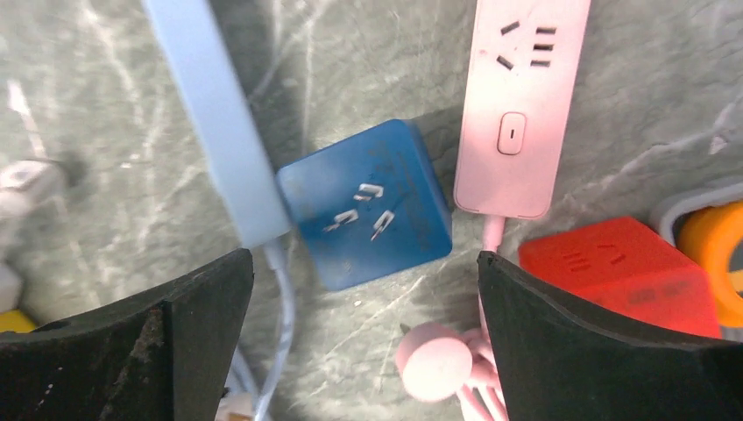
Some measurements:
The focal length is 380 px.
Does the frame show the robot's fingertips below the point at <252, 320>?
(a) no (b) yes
a
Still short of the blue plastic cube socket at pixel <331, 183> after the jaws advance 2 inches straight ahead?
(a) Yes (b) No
b
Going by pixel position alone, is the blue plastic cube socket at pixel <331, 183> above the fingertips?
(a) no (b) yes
b
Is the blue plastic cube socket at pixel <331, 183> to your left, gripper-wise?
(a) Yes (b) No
a
